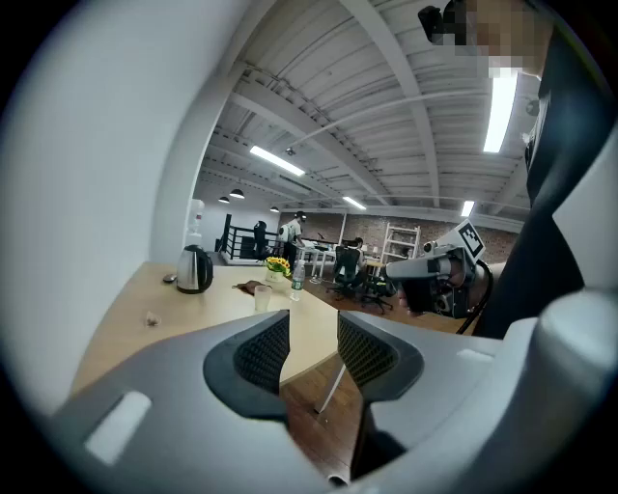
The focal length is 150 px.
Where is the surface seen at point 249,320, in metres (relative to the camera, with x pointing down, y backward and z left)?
(0.047, -0.078, 0.037)

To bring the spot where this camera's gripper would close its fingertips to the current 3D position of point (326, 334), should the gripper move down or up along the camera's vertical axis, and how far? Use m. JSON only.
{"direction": "down", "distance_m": 0.316}

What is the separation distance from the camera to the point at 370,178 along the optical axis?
333.8cm

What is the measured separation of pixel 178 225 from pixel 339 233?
5.17m

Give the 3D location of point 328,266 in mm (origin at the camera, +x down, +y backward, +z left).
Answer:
(829, -5168, -656)

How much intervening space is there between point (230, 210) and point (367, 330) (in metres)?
6.30

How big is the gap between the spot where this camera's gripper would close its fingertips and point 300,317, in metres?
0.59

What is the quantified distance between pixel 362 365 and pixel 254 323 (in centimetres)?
6.7

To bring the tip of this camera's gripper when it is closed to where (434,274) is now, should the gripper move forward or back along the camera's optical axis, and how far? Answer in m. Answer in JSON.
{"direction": "forward", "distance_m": 0.066}

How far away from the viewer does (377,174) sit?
3.27 m

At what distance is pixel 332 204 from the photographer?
18.574ft

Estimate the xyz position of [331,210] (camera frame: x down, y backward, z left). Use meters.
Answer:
(-1.332, -5.735, -0.849)

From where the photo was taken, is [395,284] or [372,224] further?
[372,224]

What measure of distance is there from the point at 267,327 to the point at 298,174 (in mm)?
3273

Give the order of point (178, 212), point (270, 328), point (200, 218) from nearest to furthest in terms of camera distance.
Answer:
point (270, 328) → point (178, 212) → point (200, 218)

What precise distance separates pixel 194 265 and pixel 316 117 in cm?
254.8

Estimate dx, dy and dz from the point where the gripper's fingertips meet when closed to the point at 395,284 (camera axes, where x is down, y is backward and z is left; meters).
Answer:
(0.014, -0.109, -0.134)

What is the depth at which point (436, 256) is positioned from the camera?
20.1 cm

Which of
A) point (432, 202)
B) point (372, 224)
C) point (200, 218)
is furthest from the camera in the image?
point (372, 224)

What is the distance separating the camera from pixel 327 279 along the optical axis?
4.07 metres

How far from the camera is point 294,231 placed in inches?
137.23

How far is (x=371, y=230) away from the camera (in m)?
5.13

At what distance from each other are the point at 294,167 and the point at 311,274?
2867 millimetres

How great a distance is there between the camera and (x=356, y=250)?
263.1cm

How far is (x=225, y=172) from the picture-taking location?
4.26 m

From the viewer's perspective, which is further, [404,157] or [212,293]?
[404,157]

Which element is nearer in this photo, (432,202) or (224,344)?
(224,344)
